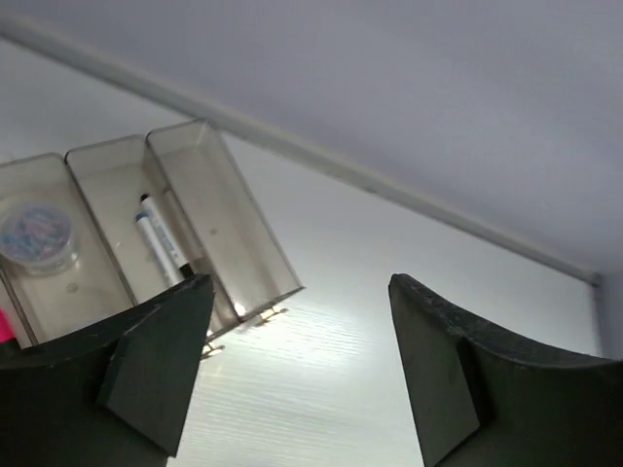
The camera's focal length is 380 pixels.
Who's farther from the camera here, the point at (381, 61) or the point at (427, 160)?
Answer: point at (427, 160)
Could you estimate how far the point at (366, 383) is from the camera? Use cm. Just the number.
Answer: 48.7
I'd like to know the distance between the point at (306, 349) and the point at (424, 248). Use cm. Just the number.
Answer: 26.0
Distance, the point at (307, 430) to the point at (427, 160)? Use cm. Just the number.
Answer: 39.8
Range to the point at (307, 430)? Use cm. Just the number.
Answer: 43.6
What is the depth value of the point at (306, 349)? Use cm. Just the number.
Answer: 46.5
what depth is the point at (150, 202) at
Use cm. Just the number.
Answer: 42.9
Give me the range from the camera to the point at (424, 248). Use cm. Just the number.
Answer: 60.2
